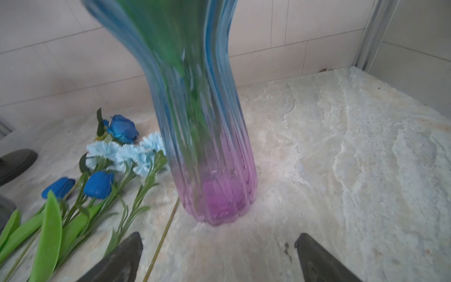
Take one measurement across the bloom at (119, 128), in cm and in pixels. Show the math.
Real size ≈ 4.6 cm
Opposite edges: (114, 137), (126, 118)
Size in the image = √((126 - 114)² + (137 - 118)²) = 22 px
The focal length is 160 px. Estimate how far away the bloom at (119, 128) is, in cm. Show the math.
Depth = focal length · real size / size in the image = 160 · 4.6 / 22 = 33.5 cm
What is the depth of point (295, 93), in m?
0.384
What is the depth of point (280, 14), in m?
0.390
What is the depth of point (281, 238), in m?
0.179
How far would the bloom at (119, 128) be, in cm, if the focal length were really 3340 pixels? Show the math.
Depth = focal length · real size / size in the image = 3340 · 4.6 / 22 = 698.4 cm
